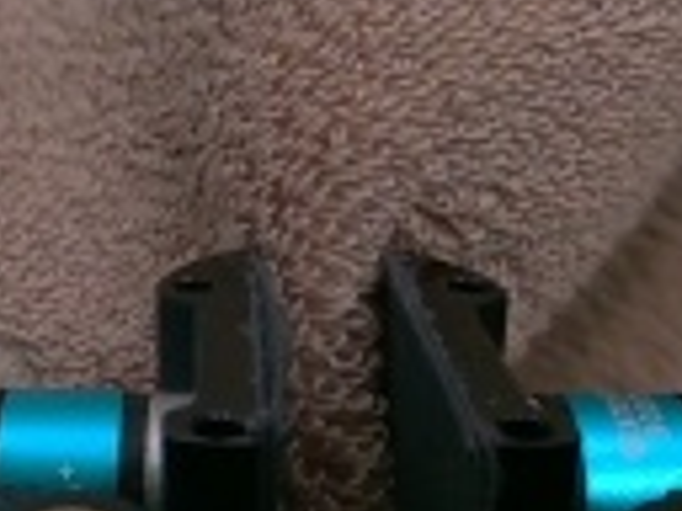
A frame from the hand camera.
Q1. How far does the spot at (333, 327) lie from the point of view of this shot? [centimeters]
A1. 10.5 centimeters

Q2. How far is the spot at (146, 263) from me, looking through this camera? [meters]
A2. 0.106 meters

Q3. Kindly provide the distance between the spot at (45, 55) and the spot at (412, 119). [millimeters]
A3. 38 millimeters

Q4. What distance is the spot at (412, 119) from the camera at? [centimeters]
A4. 11.5 centimeters

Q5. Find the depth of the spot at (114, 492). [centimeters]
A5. 7.9 centimeters

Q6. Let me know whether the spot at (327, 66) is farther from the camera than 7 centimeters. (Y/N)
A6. Y

